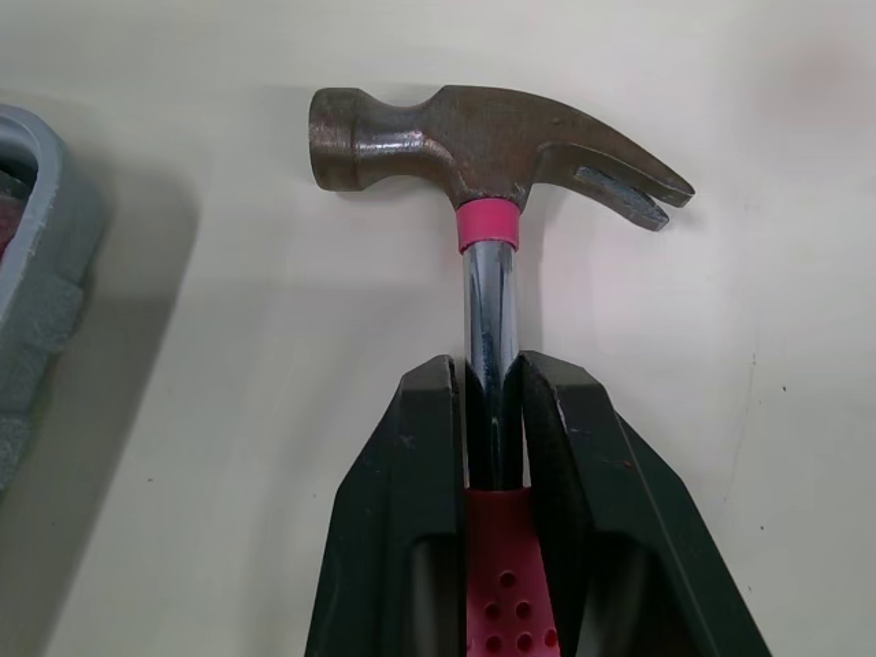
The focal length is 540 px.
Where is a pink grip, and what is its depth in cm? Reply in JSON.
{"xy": [487, 218], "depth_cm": 9.9}
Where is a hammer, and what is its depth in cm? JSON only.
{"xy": [485, 143], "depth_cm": 10.2}
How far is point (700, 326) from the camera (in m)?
0.107
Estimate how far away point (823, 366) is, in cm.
10.5
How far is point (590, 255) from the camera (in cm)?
11.0
